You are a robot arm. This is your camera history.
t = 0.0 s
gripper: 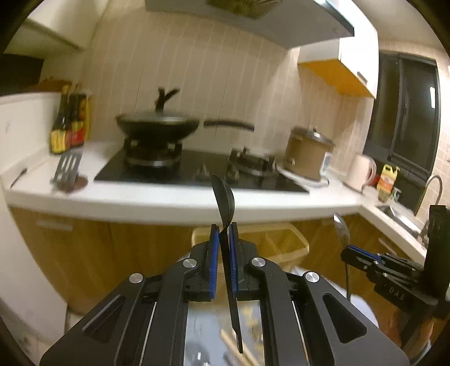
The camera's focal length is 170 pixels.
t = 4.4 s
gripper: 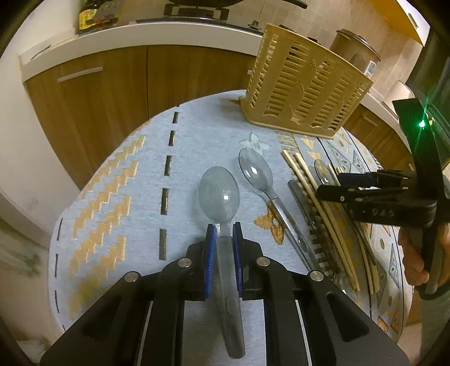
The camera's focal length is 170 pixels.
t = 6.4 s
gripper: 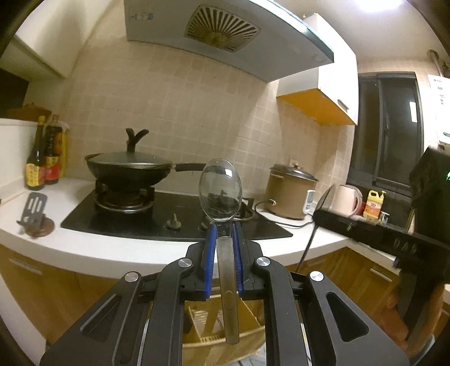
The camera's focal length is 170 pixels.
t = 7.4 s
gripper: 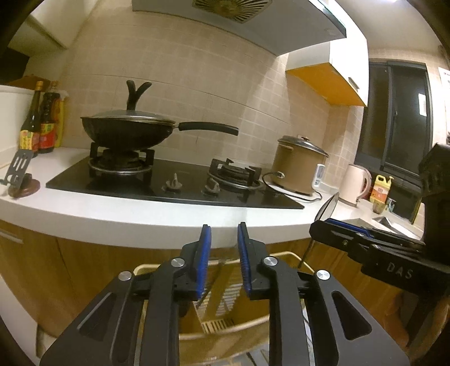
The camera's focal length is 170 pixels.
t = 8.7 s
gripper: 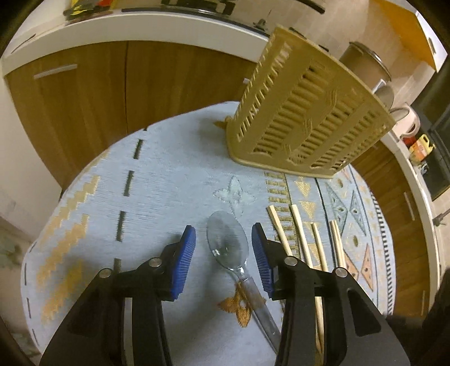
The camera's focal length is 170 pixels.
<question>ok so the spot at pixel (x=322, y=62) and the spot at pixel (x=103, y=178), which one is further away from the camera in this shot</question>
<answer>spot at pixel (x=103, y=178)</answer>
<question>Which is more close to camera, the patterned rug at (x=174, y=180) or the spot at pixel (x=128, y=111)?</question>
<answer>patterned rug at (x=174, y=180)</answer>
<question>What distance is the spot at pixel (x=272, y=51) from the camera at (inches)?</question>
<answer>4.3</answer>
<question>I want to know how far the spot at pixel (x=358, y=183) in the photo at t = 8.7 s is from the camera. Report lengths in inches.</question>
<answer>10.8</answer>
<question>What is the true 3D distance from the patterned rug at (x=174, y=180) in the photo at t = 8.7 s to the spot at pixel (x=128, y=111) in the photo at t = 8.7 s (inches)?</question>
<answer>10.9</answer>
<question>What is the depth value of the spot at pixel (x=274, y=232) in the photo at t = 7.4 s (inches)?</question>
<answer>14.4</answer>
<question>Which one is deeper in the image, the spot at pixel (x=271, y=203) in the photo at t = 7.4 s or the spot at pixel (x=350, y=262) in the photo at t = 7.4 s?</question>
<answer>spot at pixel (x=350, y=262) in the photo at t = 7.4 s</answer>
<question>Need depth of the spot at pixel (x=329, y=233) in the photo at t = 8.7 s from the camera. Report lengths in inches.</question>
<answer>7.4</answer>
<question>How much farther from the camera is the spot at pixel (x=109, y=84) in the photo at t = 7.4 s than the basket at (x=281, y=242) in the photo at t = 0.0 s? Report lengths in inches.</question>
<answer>9.6</answer>
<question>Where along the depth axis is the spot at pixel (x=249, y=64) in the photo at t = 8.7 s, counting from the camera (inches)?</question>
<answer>9.9</answer>
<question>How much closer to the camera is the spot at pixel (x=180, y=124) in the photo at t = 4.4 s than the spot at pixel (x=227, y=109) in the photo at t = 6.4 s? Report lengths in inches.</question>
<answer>26.8</answer>
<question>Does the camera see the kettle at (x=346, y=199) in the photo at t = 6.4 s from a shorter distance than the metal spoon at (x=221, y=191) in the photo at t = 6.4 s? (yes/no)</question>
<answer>no</answer>
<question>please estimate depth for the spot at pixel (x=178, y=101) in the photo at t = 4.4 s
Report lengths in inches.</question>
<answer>15.0</answer>
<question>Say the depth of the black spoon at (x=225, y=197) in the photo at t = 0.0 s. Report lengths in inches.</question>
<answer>5.2</answer>
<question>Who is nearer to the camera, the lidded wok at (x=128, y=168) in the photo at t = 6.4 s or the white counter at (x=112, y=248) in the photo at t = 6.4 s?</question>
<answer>white counter</answer>
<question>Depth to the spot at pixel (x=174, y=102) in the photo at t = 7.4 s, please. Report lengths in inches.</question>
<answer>28.1</answer>
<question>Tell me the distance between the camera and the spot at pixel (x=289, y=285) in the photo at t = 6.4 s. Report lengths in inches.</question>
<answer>2.4</answer>
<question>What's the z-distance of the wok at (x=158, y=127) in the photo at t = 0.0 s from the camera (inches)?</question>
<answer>17.8</answer>
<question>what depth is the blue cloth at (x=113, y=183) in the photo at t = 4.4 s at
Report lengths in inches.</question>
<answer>5.8</answer>
